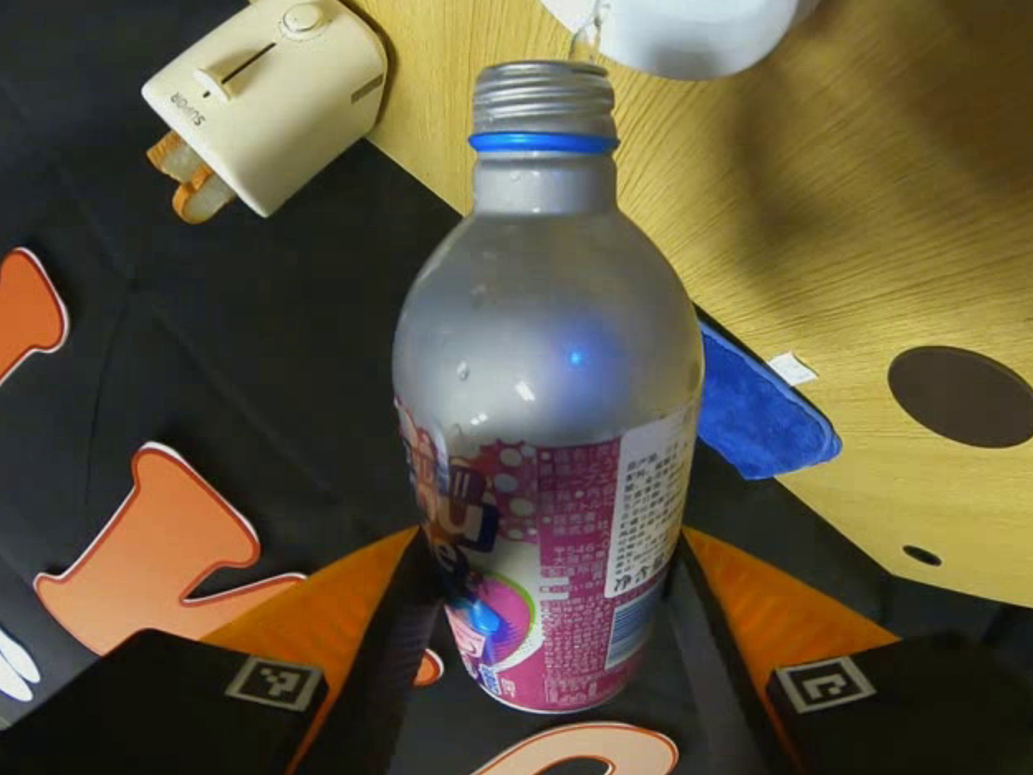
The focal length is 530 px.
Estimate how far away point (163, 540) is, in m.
0.320
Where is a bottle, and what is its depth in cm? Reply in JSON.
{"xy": [545, 332], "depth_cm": 8.2}
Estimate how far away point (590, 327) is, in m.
0.083
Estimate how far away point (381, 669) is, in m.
0.077
